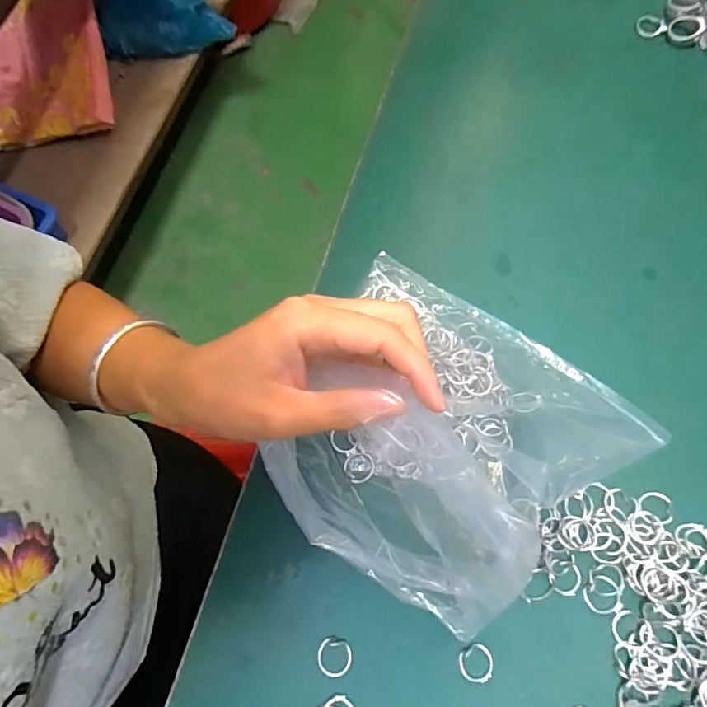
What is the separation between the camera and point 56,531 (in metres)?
0.23

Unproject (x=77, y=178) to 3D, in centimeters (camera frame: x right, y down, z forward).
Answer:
(-58.7, -37.3, 102.2)

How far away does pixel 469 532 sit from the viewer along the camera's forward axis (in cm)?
30.2

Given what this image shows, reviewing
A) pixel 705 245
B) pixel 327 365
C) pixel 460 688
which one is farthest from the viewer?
pixel 705 245

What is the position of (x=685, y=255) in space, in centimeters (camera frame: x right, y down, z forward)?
(25.7, -7.6, 37.1)

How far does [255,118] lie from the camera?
1.26m

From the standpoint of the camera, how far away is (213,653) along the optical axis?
0.29 metres

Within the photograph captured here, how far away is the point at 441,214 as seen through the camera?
0.38 m

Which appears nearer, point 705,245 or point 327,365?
point 327,365

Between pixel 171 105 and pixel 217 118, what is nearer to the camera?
pixel 171 105

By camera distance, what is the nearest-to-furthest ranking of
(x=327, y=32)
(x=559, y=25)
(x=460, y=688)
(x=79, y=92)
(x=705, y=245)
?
(x=460, y=688), (x=705, y=245), (x=559, y=25), (x=79, y=92), (x=327, y=32)

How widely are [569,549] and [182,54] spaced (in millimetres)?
1140

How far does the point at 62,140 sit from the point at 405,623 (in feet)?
3.57

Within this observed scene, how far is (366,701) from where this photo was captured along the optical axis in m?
0.29

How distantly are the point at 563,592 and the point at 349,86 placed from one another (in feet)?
4.14

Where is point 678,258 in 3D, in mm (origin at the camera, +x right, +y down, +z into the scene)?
(251, -74, 371)

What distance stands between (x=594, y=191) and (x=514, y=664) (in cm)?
34.4

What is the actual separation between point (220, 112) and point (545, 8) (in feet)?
3.36

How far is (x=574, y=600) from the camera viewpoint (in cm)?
30.3

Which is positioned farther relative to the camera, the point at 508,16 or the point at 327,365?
the point at 508,16

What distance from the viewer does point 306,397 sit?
7.98 inches

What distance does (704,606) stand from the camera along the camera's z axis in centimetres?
29.6

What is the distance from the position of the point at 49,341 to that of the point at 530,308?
329 millimetres
